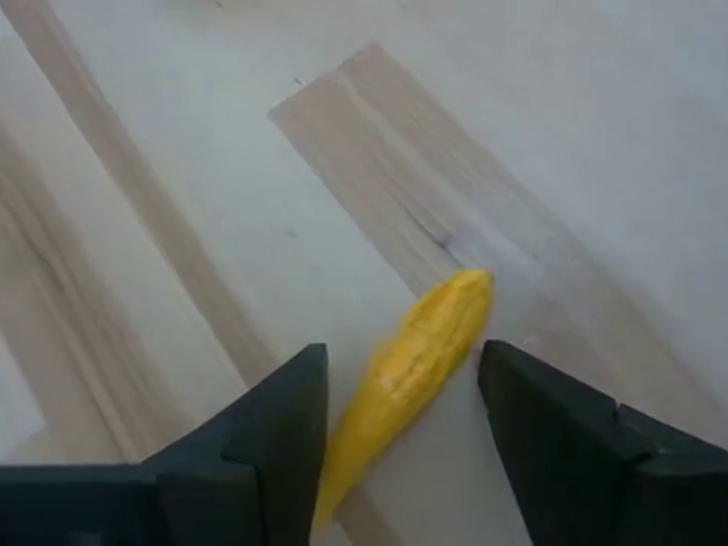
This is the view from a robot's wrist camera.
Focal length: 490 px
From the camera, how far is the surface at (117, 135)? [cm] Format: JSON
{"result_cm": 13.4}
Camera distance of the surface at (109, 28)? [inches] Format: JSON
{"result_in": 5.7}
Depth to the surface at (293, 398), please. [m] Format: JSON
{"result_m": 0.077}
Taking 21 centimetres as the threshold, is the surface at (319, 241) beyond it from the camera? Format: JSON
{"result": false}
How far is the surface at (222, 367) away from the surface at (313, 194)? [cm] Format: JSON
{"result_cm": 4.8}
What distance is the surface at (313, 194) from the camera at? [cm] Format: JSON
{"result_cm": 12.6}
